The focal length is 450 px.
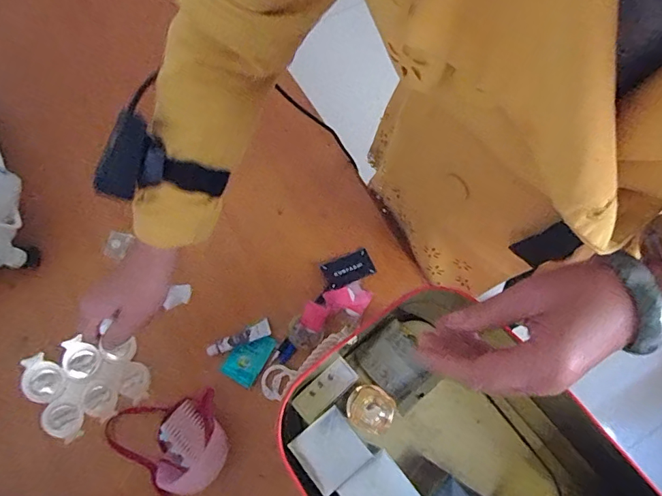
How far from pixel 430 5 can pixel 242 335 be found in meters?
0.48

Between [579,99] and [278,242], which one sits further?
[278,242]

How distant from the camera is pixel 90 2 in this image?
3.403 ft

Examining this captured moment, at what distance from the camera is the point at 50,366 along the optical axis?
0.43 meters

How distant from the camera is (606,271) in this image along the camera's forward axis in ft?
0.87

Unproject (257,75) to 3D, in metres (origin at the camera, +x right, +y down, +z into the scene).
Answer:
(-0.060, -0.139, 0.362)

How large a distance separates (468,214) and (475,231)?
1.11 inches

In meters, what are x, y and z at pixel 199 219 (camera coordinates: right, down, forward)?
(-0.120, -0.026, 0.407)

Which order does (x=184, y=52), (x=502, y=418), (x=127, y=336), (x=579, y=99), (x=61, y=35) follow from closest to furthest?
(x=579, y=99), (x=184, y=52), (x=127, y=336), (x=502, y=418), (x=61, y=35)

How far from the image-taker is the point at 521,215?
393 millimetres

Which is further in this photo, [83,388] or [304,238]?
[304,238]

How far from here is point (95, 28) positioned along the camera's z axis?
1.04 metres

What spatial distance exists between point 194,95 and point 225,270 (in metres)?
0.32

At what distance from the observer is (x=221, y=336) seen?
605 millimetres

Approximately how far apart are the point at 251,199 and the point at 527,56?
0.51 m

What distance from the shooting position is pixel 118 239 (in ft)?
1.83

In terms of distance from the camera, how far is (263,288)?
0.64 metres

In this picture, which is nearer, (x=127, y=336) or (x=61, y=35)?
(x=127, y=336)

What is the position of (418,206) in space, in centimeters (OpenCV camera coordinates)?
(10.2, -4.9, 52.0)

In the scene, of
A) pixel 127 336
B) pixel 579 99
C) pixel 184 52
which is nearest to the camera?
pixel 579 99

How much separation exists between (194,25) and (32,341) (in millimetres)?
508

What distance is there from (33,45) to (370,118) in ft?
2.35

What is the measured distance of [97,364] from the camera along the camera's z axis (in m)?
0.46
